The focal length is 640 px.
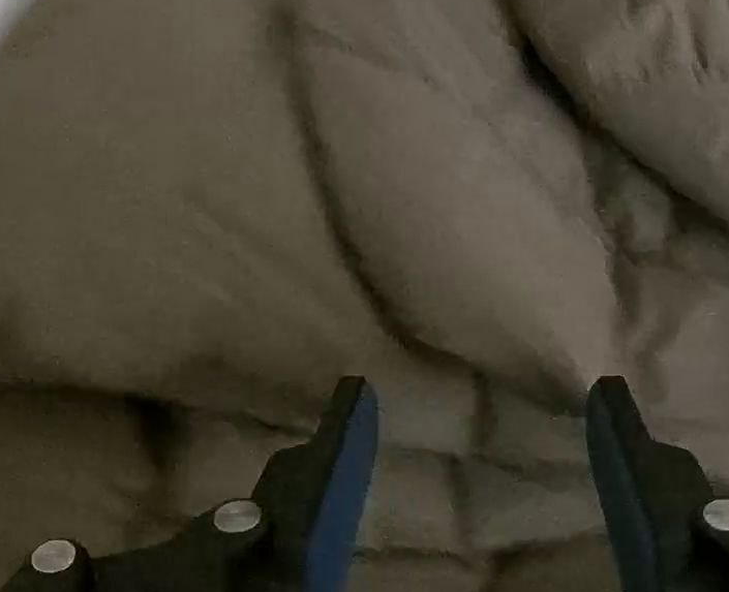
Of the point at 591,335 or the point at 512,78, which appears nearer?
the point at 591,335

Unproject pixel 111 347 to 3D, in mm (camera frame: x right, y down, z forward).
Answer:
(-59, 13, 139)

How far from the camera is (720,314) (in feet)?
0.46

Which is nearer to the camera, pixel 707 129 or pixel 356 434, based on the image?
pixel 356 434

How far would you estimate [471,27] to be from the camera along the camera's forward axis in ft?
0.54

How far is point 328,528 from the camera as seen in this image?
8.4 centimetres

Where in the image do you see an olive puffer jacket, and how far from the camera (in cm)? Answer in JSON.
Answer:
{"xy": [446, 200], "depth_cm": 13.6}

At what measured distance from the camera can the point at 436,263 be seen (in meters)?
0.13

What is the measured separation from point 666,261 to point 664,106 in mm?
40

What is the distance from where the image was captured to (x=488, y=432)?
0.15 m

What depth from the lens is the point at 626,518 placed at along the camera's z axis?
0.263ft

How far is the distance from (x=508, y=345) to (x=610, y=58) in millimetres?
79

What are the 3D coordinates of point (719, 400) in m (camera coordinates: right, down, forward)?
(0.084, 0.027, 0.136)

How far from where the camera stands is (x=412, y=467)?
0.493ft

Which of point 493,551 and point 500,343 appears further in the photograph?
point 493,551

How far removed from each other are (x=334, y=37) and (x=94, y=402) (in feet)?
0.38

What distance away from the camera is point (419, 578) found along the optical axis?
15.0cm

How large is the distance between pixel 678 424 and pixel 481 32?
0.12m
